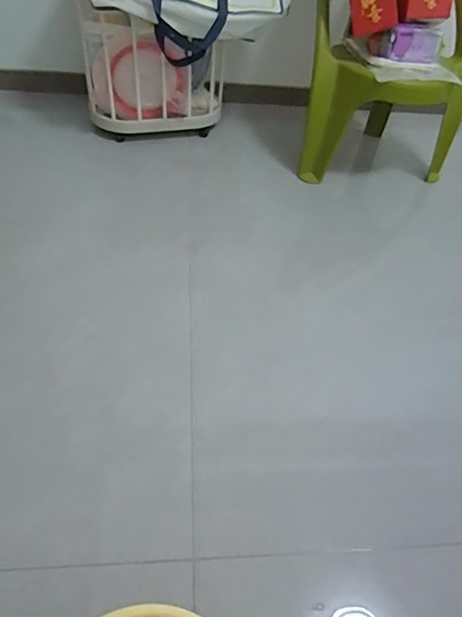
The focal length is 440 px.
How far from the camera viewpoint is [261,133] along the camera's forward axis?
5.615 feet

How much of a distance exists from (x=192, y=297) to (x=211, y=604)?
1.964ft

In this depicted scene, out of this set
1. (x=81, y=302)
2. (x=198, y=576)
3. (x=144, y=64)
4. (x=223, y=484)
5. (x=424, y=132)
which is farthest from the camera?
(x=424, y=132)

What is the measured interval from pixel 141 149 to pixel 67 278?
0.571 metres

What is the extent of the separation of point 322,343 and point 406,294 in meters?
0.401

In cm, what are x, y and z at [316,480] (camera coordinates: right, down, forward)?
(14.9, 30.0, 76.6)

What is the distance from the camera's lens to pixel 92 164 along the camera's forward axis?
1360 mm

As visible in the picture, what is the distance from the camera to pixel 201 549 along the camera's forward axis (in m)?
0.675

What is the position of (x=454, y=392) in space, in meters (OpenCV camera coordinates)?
(0.484, 0.182, 0.948)

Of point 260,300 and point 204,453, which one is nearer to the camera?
point 204,453

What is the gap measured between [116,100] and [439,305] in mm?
1107

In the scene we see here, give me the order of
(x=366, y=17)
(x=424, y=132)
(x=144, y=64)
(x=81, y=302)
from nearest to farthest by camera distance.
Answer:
(x=81, y=302) < (x=366, y=17) < (x=144, y=64) < (x=424, y=132)

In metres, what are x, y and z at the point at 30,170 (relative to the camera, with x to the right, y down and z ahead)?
(-0.600, -0.411, 1.311)

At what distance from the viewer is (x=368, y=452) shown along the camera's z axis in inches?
31.26

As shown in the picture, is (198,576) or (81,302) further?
(81,302)

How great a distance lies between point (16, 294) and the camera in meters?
0.987

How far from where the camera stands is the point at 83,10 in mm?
1129

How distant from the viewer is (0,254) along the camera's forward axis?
3.527 ft

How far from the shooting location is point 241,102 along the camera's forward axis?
1650 millimetres

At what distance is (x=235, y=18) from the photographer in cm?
111.6

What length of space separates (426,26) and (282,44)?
563 millimetres

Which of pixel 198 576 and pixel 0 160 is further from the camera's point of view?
pixel 0 160

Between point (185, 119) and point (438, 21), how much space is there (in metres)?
0.728
